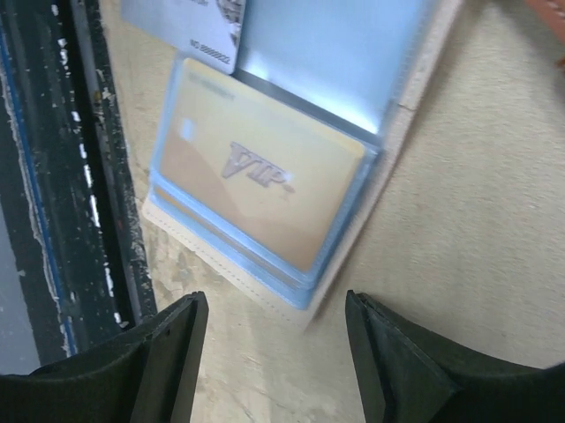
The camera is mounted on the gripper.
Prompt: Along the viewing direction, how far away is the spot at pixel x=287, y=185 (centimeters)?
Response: The camera is 14.5 cm from the spot at pixel x=287, y=185.

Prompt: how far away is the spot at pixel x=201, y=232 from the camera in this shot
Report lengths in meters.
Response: Estimated at 0.176 m.

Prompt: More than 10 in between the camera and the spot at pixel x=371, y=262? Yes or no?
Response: No.

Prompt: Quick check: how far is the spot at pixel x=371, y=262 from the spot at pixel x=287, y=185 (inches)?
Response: Roughly 1.7 in.

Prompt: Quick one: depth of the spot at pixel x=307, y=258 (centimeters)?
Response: Its depth is about 14.7 cm.

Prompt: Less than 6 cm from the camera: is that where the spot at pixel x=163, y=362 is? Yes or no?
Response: No.

